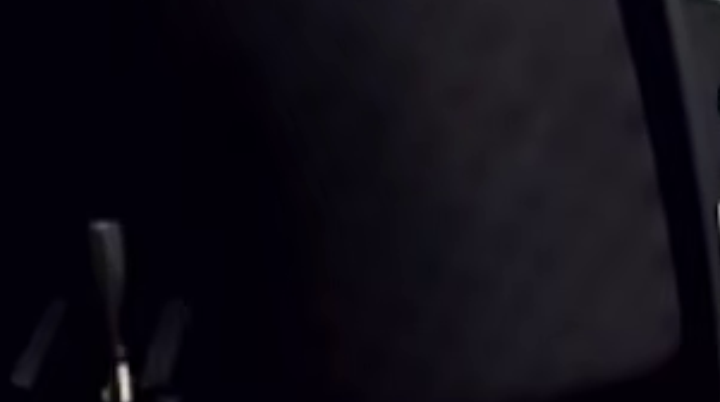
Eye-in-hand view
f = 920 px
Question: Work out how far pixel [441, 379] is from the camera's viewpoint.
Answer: 19.4 centimeters.

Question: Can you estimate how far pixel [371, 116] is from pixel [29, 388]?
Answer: 7.7 centimeters.

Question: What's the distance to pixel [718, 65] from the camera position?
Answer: 16.4 centimeters.

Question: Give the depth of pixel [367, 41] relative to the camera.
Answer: 16.2 centimeters.

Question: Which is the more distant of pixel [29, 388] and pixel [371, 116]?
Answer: Pixel [371, 116].

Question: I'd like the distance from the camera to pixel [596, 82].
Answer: 16.9 centimeters.

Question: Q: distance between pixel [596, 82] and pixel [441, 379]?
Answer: 7.1 centimeters.

